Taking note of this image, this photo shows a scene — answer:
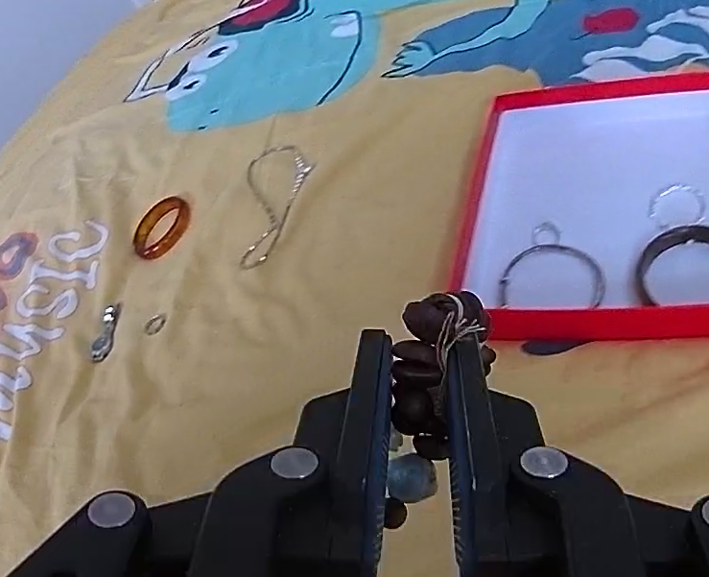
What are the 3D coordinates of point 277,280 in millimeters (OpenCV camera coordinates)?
(-61, -5, 472)

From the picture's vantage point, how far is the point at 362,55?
663mm

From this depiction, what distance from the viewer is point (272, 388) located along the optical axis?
40.6 cm

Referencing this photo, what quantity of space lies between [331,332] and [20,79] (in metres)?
2.044

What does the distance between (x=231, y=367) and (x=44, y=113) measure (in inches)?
37.03

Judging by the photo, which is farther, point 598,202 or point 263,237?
point 263,237

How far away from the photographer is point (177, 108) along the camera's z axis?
77.0 centimetres

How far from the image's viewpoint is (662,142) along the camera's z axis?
0.392m

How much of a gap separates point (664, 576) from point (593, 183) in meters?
0.382

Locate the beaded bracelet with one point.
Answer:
(438,316)

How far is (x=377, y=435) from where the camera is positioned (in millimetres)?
91

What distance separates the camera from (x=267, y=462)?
0.274 feet

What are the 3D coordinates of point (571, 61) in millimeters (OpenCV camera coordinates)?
(201, -208, 496)

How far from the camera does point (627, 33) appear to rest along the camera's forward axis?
0.491 m

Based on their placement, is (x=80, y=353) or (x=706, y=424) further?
(x=80, y=353)

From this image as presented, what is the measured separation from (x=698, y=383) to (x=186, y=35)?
1.016 m

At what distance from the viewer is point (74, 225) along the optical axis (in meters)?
0.668

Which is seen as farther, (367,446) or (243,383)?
(243,383)
